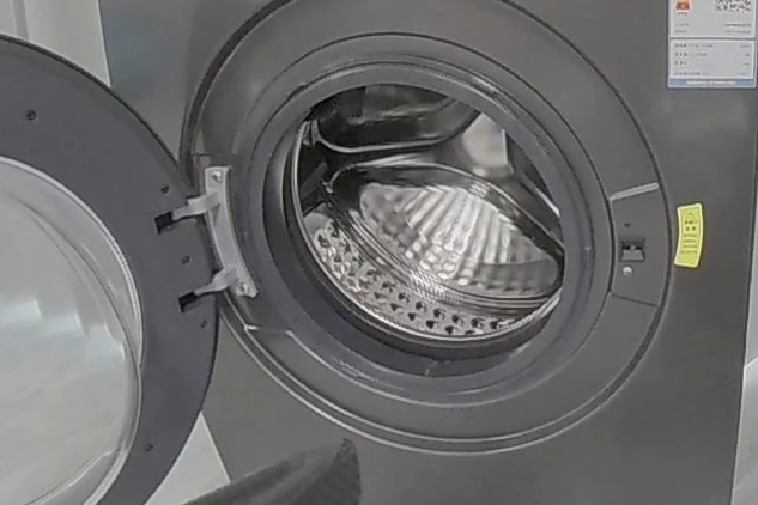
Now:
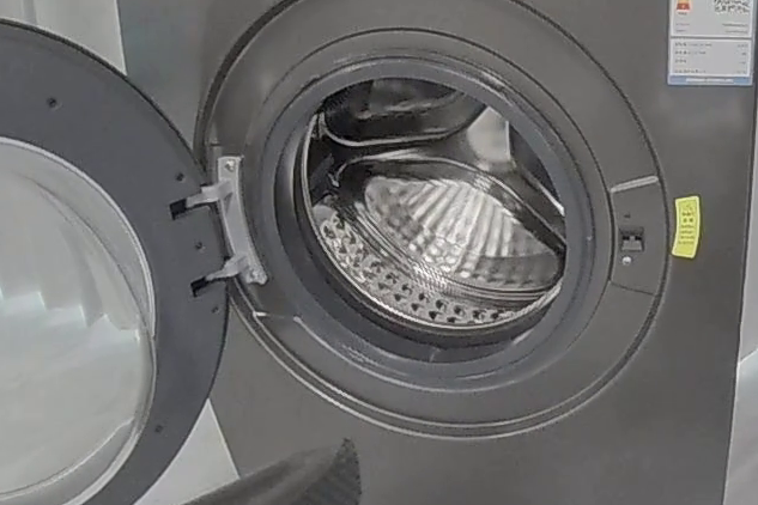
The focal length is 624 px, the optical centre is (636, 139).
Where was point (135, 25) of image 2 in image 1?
[120, 33]
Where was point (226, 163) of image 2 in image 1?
[213, 174]
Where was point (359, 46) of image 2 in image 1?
[348, 51]
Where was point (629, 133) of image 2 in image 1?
[628, 139]
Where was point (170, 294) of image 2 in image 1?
[157, 310]
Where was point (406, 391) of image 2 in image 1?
[402, 406]
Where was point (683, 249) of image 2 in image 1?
[685, 258]
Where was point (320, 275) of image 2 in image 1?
[312, 286]
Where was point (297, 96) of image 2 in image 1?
[285, 103]
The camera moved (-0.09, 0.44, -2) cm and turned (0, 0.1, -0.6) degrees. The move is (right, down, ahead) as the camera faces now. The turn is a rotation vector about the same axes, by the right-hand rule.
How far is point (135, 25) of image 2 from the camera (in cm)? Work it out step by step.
Same point in image 1: (120, 33)
Lens distortion: too large to triangulate
Estimated depth ≈ 48.6 cm
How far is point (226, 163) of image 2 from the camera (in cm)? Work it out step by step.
Same point in image 1: (213, 174)
Lens distortion: too large to triangulate
Estimated depth ≈ 52.9 cm
